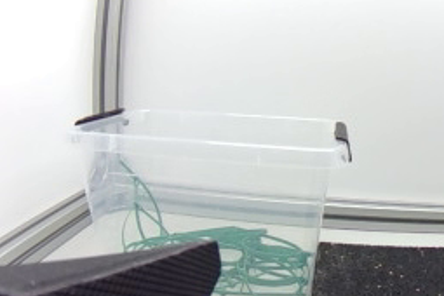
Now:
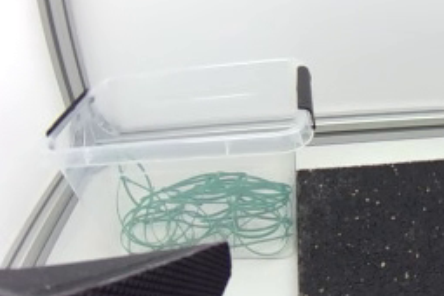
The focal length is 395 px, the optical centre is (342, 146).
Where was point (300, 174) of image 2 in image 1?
[321, 245]
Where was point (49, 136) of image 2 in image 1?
[77, 127]
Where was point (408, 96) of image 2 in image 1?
[436, 190]
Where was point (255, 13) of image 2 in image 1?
[297, 85]
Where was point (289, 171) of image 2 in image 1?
[319, 199]
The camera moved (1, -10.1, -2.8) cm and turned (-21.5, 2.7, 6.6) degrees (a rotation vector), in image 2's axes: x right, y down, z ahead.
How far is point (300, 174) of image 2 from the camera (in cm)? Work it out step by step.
Same point in image 1: (321, 245)
Lens distortion: small
Without the rotation = (321, 245) rotated by (21.5, -2.7, -6.6) degrees = (306, 98)
Shift in y = 98 - 174 = -76 px
Pixels from centre = 98 - 146 = -48 px
Depth = (focal length * move down - pixels from centre * move ahead) / shift = (395 * (-10.1) - (-48) * (-2.8)) / (-76) = (-3989.5 - 134.4) / (-76) = -4123.9 / (-76) = 54.3 cm
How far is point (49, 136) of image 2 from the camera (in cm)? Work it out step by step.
Same point in image 1: (77, 127)
Lens distortion: too large to triangulate
Estimated depth: about 33.3 cm
